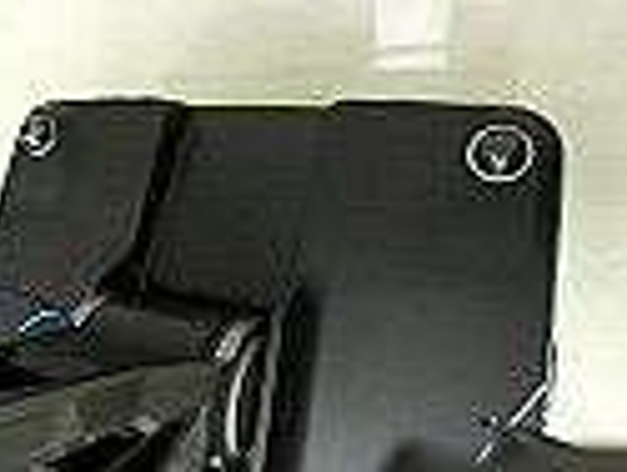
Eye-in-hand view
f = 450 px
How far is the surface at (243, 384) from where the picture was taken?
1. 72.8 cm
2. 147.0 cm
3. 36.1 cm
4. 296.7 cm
3. 36.1 cm
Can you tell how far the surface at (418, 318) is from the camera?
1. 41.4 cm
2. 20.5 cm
1. 41.4 cm
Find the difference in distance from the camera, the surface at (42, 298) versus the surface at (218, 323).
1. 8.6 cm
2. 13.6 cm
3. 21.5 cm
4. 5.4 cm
2. 13.6 cm
